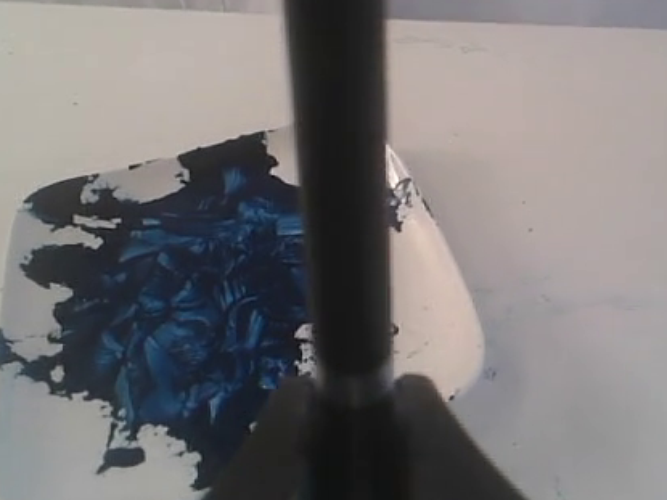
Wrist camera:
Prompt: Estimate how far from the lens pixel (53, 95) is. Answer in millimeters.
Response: 634 mm

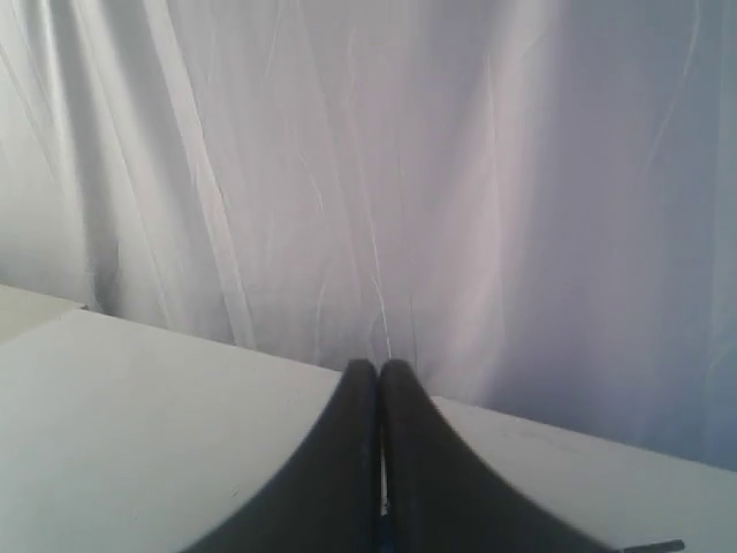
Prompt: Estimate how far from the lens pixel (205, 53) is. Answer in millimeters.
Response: 975 mm

